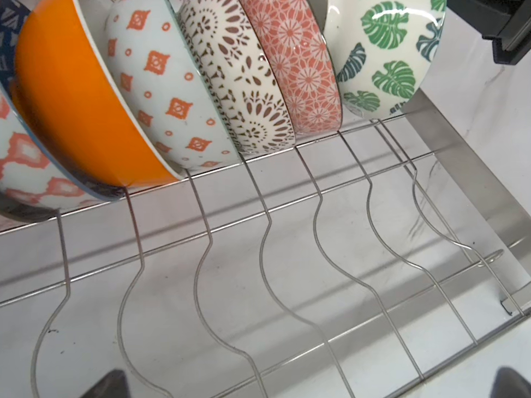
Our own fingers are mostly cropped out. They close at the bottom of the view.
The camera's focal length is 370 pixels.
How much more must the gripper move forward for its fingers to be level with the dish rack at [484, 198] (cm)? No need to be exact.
15 cm

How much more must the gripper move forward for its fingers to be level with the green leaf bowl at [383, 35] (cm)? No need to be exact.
14 cm

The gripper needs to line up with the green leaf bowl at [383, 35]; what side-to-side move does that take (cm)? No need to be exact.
right by 4 cm

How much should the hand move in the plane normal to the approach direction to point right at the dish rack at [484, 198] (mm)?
right by 113 mm / down by 31 mm

